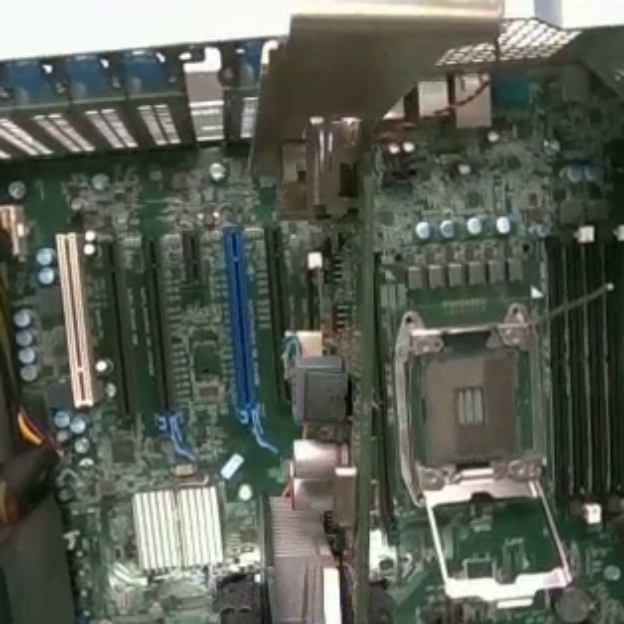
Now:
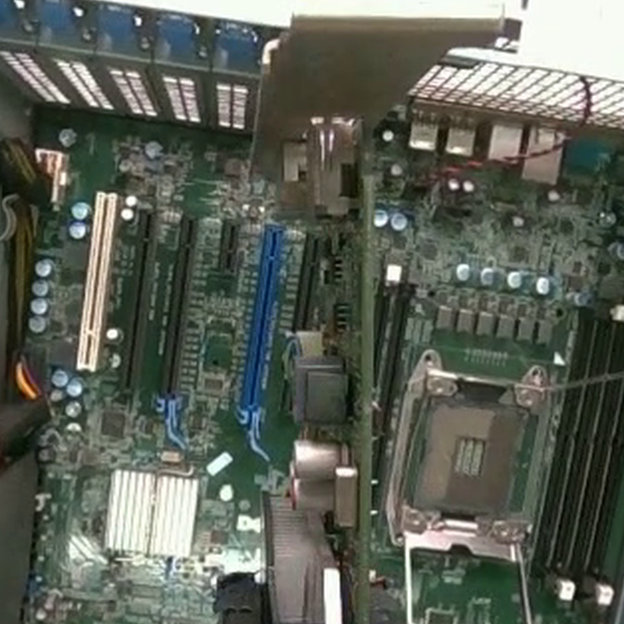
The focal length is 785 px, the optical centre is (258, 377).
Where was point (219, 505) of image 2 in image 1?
[241, 506]
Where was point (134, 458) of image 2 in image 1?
[149, 478]
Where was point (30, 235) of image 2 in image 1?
[3, 290]
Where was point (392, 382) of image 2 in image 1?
[379, 351]
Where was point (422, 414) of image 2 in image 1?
[414, 375]
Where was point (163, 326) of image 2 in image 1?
[149, 348]
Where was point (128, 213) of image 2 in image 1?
[90, 248]
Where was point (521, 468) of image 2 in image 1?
[523, 404]
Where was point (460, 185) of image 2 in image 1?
[400, 148]
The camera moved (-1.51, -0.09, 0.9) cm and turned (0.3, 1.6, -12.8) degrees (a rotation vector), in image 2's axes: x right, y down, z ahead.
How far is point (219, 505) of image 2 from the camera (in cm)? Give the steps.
Match in image 1: (241, 506)
Lens distortion: small
With the camera's turn undone = (241, 506) rotated by (-0.3, -1.6, 12.8) degrees = (191, 501)
Parallax in x = 191 - 219 = -28 px
Pixels from centre = 191 - 258 = -67 px
Depth = (focal length * move right - pixels from centre * move ahead) / parallax = (785 * (-1.51) - (-67) * 0.9) / (-28) = (-1185.35 - (-60.3)) / (-28) = -1125.05 / (-28) = 40.2 cm
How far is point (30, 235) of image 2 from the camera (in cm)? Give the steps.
Match in image 1: (3, 290)
Lens distortion: small
With the camera's turn undone = (3, 290) rotated by (-0.3, -1.6, 12.8) degrees = (4, 236)
Parallax in x = 4 - 30 = -26 px
Pixels from centre = 4 - 258 = -254 px
Depth = (focal length * move right - pixels from centre * move ahead) / parallax = (785 * (-1.51) - (-254) * 0.9) / (-26) = (-1185.35 - (-228.6)) / (-26) = -956.75 / (-26) = 36.8 cm
